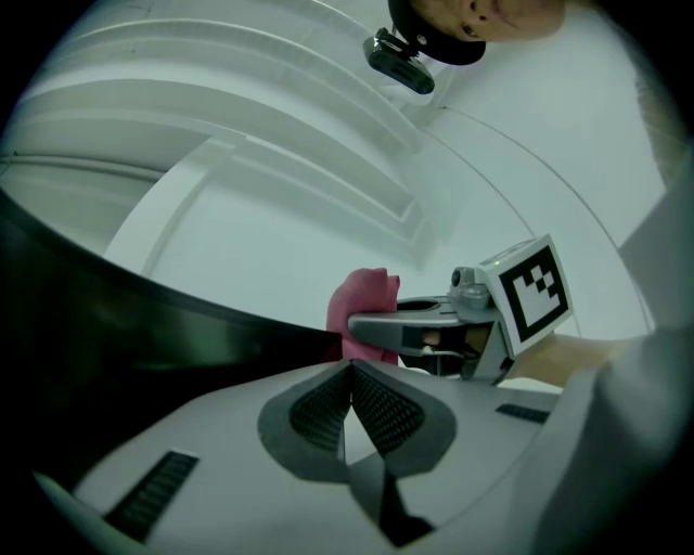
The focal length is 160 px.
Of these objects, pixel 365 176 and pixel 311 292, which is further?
pixel 365 176

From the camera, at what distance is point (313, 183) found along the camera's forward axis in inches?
21.50

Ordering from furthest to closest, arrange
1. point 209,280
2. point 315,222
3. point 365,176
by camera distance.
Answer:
1. point 365,176
2. point 315,222
3. point 209,280

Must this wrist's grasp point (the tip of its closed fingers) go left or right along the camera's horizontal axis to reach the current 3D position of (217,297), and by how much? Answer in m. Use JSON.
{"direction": "left", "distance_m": 0.230}

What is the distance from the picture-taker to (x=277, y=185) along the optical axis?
1.415ft

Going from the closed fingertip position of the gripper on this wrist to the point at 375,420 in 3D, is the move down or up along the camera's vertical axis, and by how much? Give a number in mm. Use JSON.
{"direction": "down", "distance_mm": 30}

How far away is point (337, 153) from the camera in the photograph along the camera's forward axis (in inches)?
24.73

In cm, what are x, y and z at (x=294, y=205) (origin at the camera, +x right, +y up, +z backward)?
(-15.5, 21.3, -43.8)

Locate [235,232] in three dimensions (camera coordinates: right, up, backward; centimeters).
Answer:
(-23.7, 9.8, -30.1)

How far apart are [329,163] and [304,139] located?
0.502 feet

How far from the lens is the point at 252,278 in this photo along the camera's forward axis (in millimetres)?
288

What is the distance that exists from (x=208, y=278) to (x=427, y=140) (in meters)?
1.520

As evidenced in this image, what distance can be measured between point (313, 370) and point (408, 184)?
1.199 meters

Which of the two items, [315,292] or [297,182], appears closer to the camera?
[315,292]

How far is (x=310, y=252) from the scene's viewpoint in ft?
1.318

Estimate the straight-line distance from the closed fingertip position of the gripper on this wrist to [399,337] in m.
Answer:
0.034

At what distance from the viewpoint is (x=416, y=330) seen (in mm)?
111

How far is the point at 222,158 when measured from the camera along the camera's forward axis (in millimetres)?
329

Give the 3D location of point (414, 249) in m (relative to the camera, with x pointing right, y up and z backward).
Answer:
(0.356, 0.154, -0.830)

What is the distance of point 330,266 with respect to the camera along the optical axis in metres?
0.420

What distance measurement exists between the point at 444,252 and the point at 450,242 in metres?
0.059

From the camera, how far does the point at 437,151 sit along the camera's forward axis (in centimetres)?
86.7

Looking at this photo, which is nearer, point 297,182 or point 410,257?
point 297,182

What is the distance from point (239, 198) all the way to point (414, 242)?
810 mm

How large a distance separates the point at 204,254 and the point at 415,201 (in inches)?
40.74

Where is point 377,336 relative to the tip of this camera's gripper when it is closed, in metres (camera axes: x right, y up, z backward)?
(0.016, 0.007, -0.016)

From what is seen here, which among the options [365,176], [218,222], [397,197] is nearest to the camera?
[218,222]
